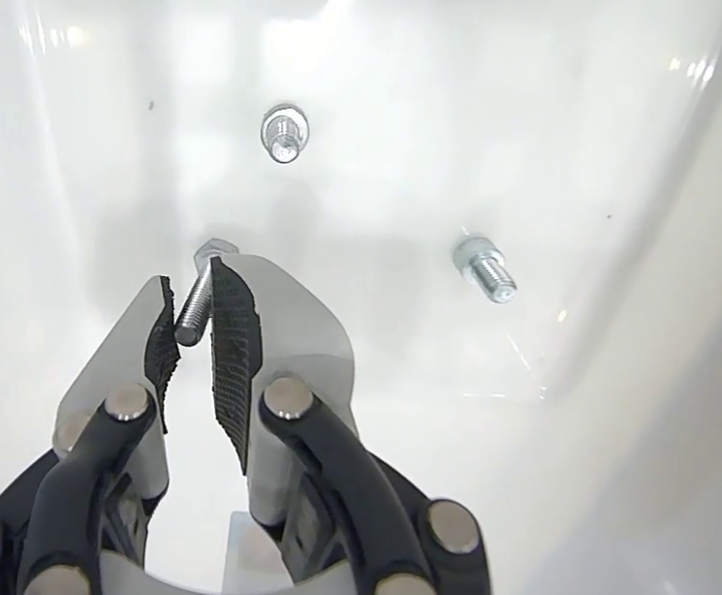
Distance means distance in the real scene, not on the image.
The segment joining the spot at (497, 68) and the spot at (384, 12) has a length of 0.032 m.
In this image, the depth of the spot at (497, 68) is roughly 0.123 m.
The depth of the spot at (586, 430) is 0.202 m.
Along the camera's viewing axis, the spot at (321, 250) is 0.145 m out.
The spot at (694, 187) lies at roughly 0.149 m from the camera.
